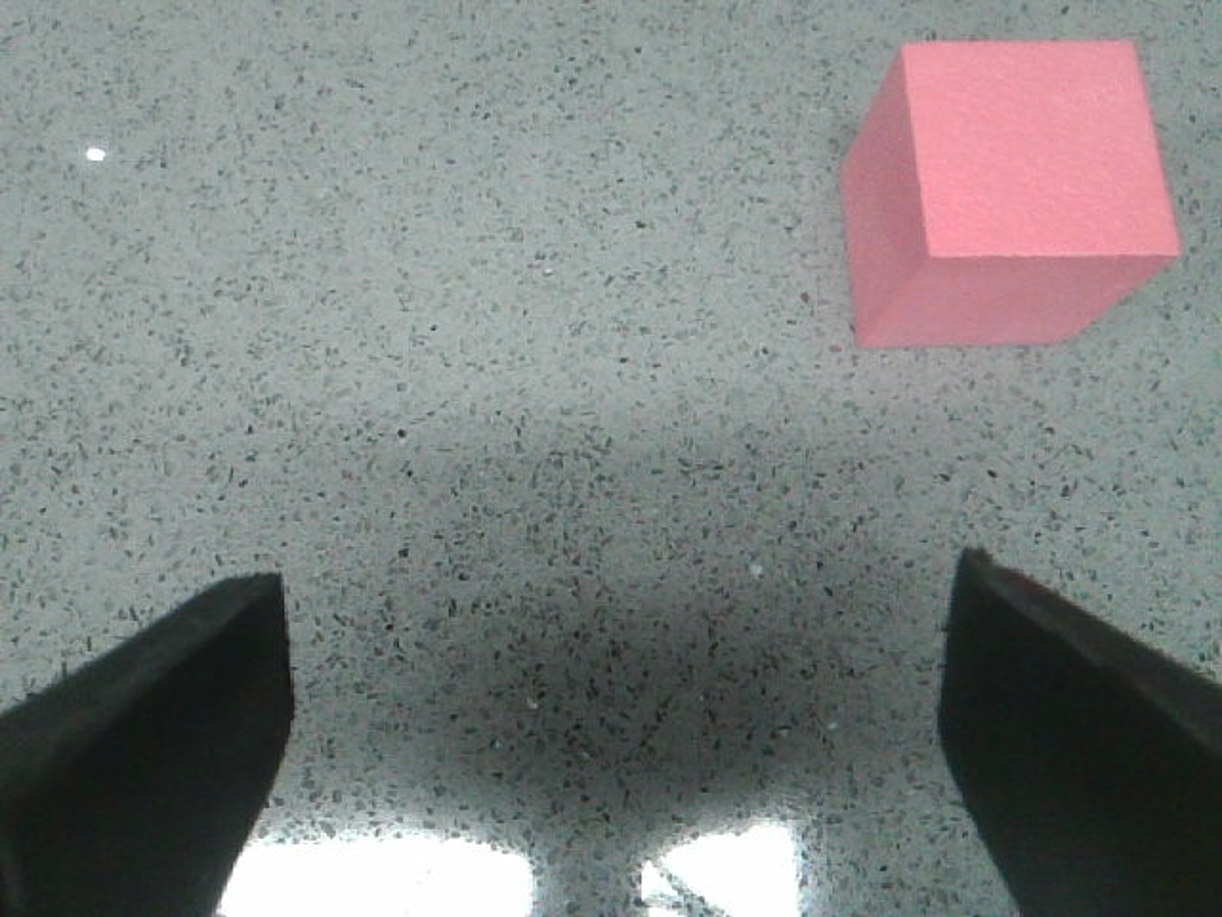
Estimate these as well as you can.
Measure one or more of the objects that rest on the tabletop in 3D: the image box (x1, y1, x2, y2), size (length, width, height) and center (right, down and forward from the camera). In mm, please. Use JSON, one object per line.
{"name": "pink cube", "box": [842, 40, 1180, 346], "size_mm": [61, 60, 57], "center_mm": [99, -65, 248]}

